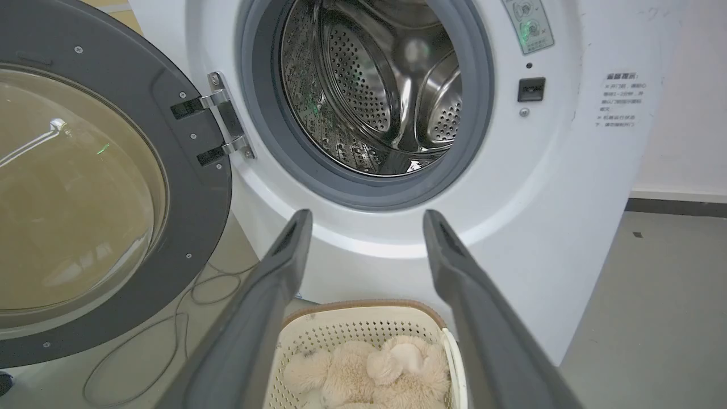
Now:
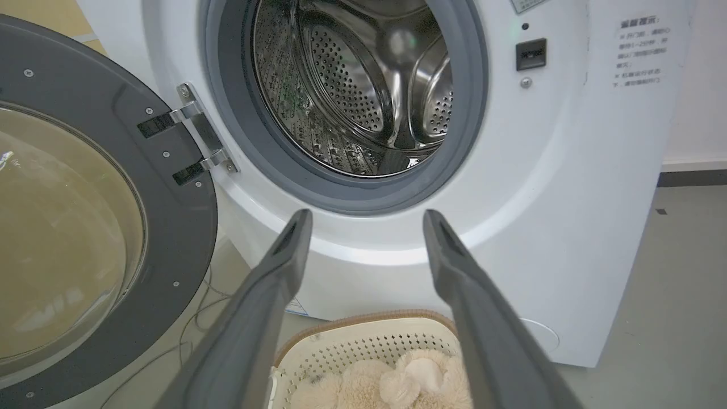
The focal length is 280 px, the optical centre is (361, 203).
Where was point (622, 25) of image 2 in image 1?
[608, 77]
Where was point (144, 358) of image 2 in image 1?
[138, 326]
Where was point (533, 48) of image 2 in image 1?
[534, 84]
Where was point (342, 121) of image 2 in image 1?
[351, 118]
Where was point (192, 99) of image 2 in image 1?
[221, 87]
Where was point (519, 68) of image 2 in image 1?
[520, 99]
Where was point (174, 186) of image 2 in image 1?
[197, 166]
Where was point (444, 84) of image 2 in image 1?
[451, 94]
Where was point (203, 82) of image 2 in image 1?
[234, 72]
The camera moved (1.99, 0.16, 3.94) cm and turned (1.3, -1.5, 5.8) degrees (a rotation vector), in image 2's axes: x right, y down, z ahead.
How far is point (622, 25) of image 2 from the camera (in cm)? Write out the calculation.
Match in image 1: (608, 77)
Lens distortion: too large to triangulate
Depth by eye ≈ 17.7 cm
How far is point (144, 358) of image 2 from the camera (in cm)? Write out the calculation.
Match in image 1: (138, 326)
Lens distortion: too large to triangulate
Depth by eye ≈ 72.7 cm
